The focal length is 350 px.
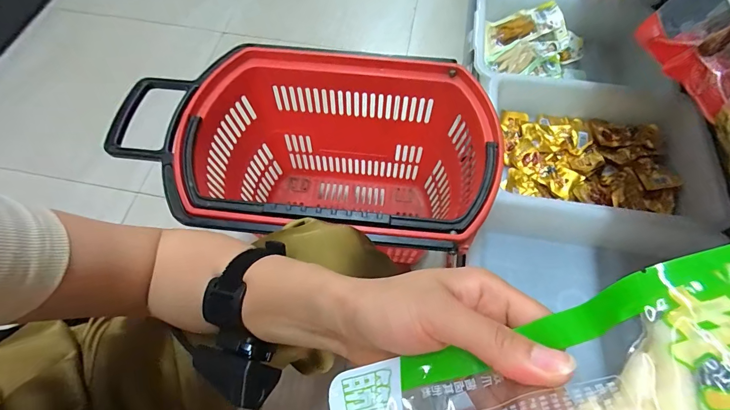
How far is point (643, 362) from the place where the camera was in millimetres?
129

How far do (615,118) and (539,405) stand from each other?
73.6 centimetres

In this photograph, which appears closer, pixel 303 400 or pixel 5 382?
pixel 5 382

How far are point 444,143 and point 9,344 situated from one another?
67.0 centimetres

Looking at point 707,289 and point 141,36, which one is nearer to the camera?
point 707,289

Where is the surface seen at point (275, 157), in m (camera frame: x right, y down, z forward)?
(-0.199, -0.105, 0.779)

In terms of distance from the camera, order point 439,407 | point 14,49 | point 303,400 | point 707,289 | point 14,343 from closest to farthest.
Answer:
point 707,289, point 439,407, point 14,343, point 303,400, point 14,49

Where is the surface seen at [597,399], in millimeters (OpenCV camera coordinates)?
(88, 74, 132)

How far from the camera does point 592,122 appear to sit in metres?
0.701

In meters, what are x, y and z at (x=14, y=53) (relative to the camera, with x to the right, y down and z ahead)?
(-1.023, -0.442, 1.017)

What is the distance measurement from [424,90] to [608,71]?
52.2 centimetres

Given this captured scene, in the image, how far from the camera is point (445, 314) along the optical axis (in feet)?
0.530

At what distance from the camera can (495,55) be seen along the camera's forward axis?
0.774 meters

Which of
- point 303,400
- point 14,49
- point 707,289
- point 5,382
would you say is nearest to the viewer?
point 707,289

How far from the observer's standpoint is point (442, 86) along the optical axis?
0.585 metres

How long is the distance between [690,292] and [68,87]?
1.511 m

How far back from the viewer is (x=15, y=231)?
0.662 ft

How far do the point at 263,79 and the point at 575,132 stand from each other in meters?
0.591

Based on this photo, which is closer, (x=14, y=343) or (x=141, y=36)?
(x=14, y=343)

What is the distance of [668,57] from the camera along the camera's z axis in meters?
0.353

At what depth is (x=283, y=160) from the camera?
0.792m

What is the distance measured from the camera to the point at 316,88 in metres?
0.626

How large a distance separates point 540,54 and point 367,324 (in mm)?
726
